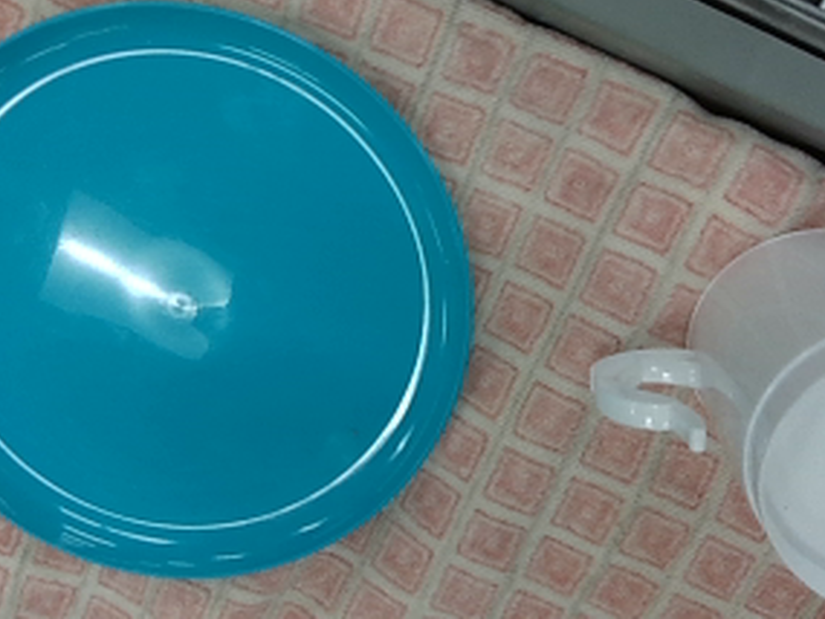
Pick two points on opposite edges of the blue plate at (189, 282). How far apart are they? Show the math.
Physical span ~ 17.4 cm
Edge pixels: (189, 7), (189, 574)
Apparent span = 574 - 7 = 567 px
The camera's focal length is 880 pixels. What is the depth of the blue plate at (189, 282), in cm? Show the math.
Depth = focal length * physical span / apparent span = 880 * 17.4 / 567 = 27.0 cm
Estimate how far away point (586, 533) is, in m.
0.275
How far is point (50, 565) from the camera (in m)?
0.300
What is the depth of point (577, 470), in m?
0.270
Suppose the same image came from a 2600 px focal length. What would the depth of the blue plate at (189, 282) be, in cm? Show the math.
Depth = focal length * physical span / apparent span = 2600 * 17.4 / 567 = 79.8 cm
